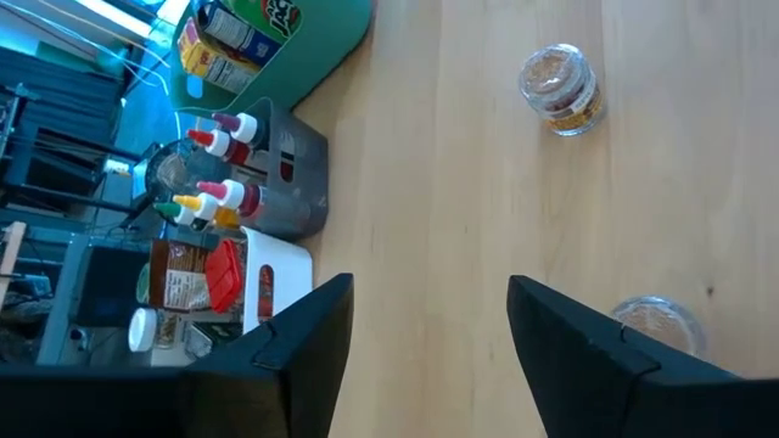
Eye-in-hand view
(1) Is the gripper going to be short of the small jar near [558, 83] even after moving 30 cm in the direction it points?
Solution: no
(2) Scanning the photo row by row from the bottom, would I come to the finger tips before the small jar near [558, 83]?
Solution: yes
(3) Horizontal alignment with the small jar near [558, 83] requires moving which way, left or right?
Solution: right
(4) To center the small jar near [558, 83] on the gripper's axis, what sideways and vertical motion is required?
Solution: right by 8.7 cm, up by 5.4 cm
